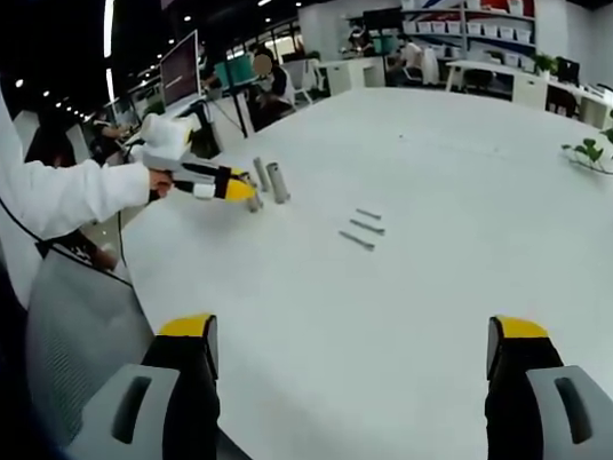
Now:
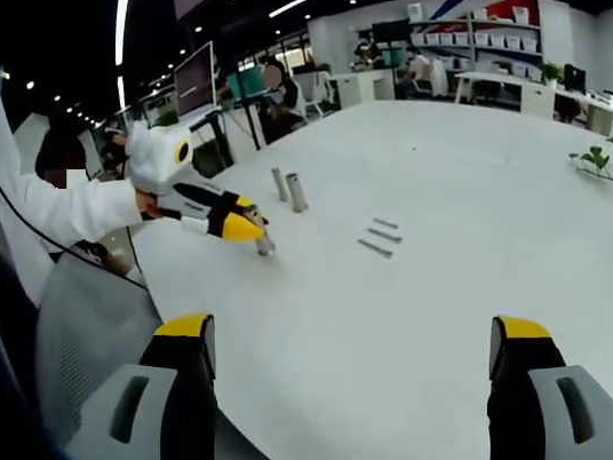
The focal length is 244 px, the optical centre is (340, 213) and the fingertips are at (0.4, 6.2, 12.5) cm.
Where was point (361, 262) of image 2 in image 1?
[346, 255]
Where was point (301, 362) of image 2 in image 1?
[286, 358]
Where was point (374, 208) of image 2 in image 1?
[360, 198]
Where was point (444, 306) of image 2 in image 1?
[431, 301]
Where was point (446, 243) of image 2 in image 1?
[433, 235]
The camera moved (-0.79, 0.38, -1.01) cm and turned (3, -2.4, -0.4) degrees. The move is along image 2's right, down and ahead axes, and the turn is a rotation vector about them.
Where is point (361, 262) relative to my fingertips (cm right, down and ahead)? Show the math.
Match in image 1: (346, 255)
Lens distortion: small
Corrected for the turn = (346, 255) rotated by (-3, 2.4, 0.4) degrees = (356, 268)
Parallax in y = 268 - 262 = 6 px, too small to triangulate
Estimated depth ~ 28.6 cm
Right of the camera ~ 2.6 cm
Down from the camera ~ 5.9 cm
Offset = (right, down, depth) - fingertips = (2.6, 5.9, 28.6) - (0.4, 6.2, 12.5) = (2.2, -0.3, 16.1) cm
If I closed now, would that point be between the fingertips? no
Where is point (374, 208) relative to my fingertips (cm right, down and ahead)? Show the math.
Match in image 1: (360, 198)
Lens distortion: small
Corrected for the turn = (360, 198) rotated by (-3, 2.4, 0.4) degrees = (370, 211)
Parallax in x = 370 - 374 = -4 px, too small to triangulate
Estimated depth ~ 37.3 cm
Right of the camera = (x - centre x) * depth / focal length = (374 - 340) * 37.3 / 244 = 5.2 cm
Down from the camera = (y - centre y) * depth / focal length = (208 - 213) * 37.3 / 244 = -0.8 cm
Offset = (right, down, depth) - fingertips = (5.2, -0.8, 37.3) - (0.4, 6.2, 12.5) = (4.8, -7.0, 24.8) cm
If I closed now, would that point be between the fingertips? no
